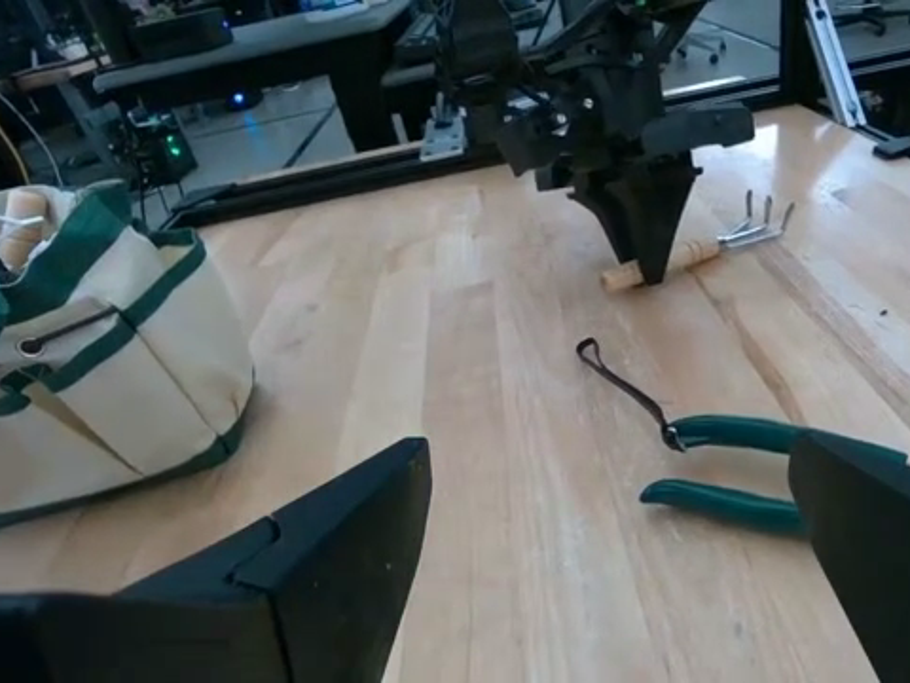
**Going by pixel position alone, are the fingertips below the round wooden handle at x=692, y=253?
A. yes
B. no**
A

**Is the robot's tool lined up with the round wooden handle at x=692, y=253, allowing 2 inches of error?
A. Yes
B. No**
B

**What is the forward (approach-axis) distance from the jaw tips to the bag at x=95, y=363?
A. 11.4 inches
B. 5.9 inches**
B

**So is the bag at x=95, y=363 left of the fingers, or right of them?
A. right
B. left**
B

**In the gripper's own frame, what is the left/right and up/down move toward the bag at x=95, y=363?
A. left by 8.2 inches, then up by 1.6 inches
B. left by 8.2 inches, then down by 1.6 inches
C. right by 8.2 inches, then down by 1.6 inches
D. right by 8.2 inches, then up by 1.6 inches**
B

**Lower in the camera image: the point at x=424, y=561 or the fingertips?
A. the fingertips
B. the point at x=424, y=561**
B

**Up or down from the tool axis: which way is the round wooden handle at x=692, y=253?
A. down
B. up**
A

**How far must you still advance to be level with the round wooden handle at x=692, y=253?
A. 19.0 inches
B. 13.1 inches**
B

